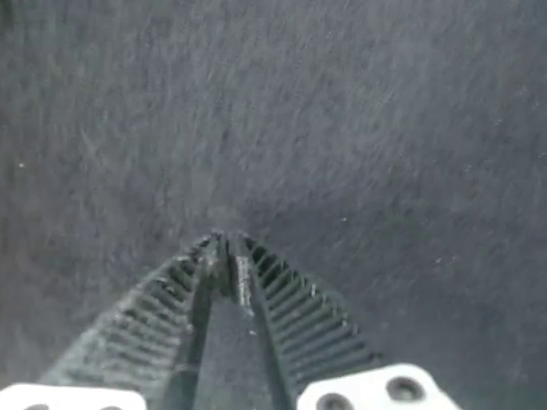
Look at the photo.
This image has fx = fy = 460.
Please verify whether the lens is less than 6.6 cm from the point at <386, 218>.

No.

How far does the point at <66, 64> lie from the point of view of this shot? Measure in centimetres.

About 12.9 cm.

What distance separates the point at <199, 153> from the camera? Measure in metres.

About 0.135 m.

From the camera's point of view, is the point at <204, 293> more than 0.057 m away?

Yes.

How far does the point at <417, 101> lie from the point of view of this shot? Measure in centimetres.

About 13.9 cm.

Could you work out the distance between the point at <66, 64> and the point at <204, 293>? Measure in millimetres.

About 77 mm.

